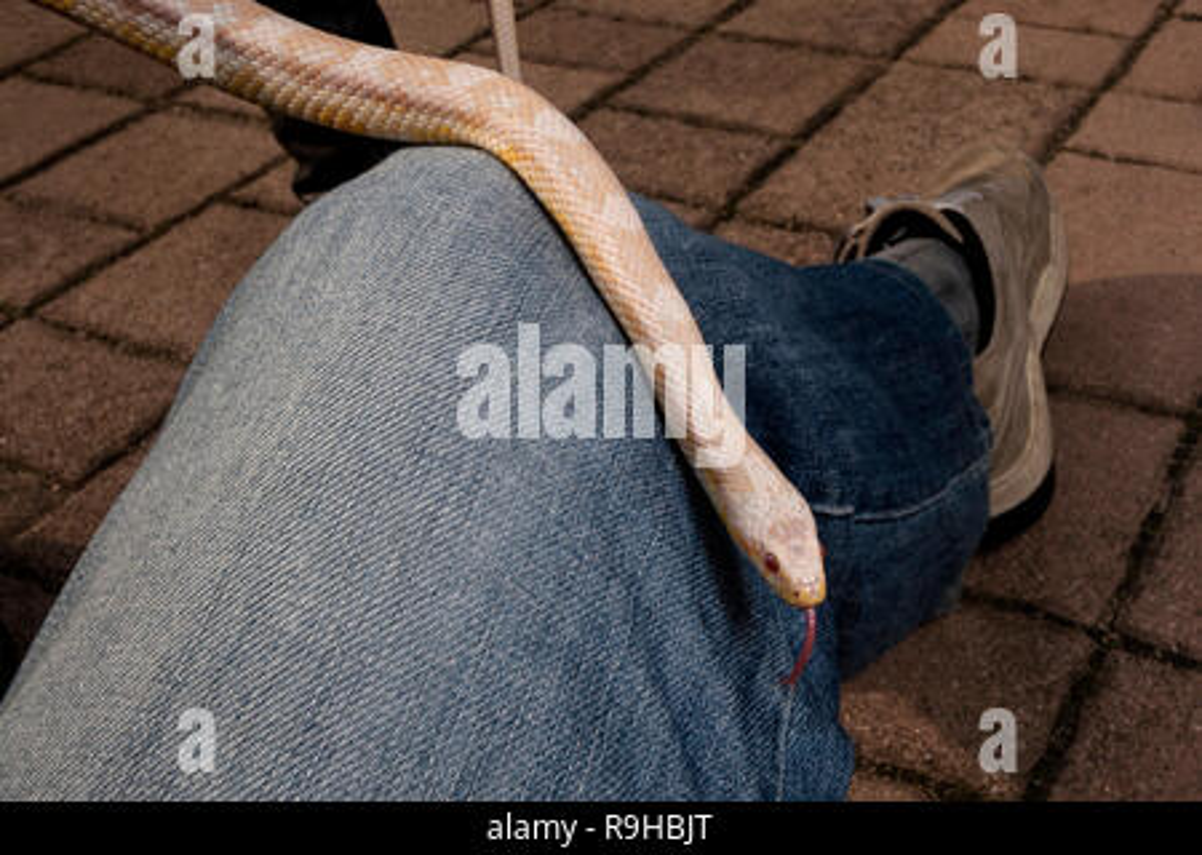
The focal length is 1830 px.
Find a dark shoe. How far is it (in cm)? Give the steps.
Location: (1019, 292)
Edge pixels: (968, 150), (1037, 511)
Size in the image = sqrt((1037 - 968)^2 + (511 - 150)^2) = 368 px
True size ≈ 23.0 cm
Distance = focal length * true size / size in the image = 1830 * 23.0 / 368 = 114.4 cm
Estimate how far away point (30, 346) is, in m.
1.43
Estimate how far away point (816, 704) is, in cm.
84.6
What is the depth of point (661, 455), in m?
0.83
